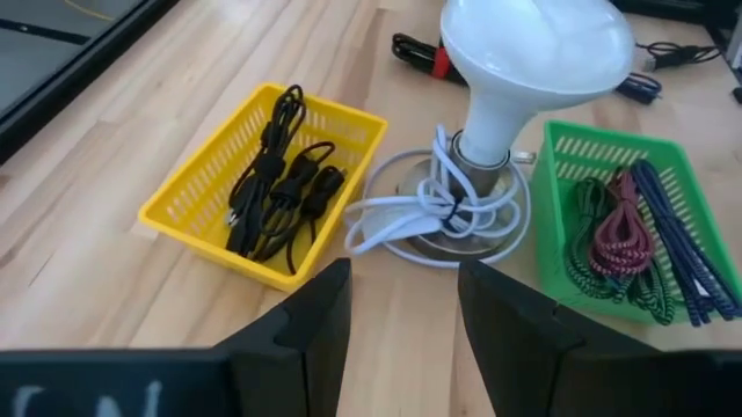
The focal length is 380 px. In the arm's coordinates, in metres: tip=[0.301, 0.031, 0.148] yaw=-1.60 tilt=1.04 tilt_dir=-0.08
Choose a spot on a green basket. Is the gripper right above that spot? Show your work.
Green basket: pixel (586, 151)
Where the gripper would land: (372, 404)
Error right in the picture ≈ 0.181 m
Error up in the picture ≈ 0.191 m
Picture right, in the arm's axes = (cos(yaw), sin(yaw)) = (cos(-1.60), sin(-1.60)) = (-0.029, -1.000)
Picture up, in the arm's axes = (-sin(yaw), cos(yaw)) = (1.000, -0.029)
Move = error right * picture right + error up * picture up = 0.181 * (-0.029, -1.000) + 0.191 * (1.000, -0.029) = (0.186, -0.187) m
New position = tip + move = (0.301, 0.031) + (0.186, -0.187) = (0.487, -0.156) m
Distance to move = sqrt(0.186^2 + (-0.187)^2) = 0.264 m
Lined up (within 0.02 m)? 0.264 >= 0.02, so no
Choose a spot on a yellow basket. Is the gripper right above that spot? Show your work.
Yellow basket: pixel (187, 207)
Where the gripper would land: (372, 404)
Error right in the picture ≈ -0.131 m
Error up in the picture ≈ 0.112 m
Picture right, in the arm's axes = (cos(yaw), sin(yaw)) = (cos(-1.60), sin(-1.60)) = (-0.029, -1.000)
Picture up, in the arm's axes = (-sin(yaw), cos(yaw)) = (1.000, -0.029)
Move = error right * picture right + error up * picture up = -0.131 * (-0.029, -1.000) + 0.112 * (1.000, -0.029) = (0.116, 0.128) m
New position = tip + move = (0.301, 0.031) + (0.116, 0.128) = (0.417, 0.159) m
Distance to move = sqrt(0.116^2 + 0.128^2) = 0.173 m
Lined up (within 0.02 m)? 0.173 >= 0.02, so no
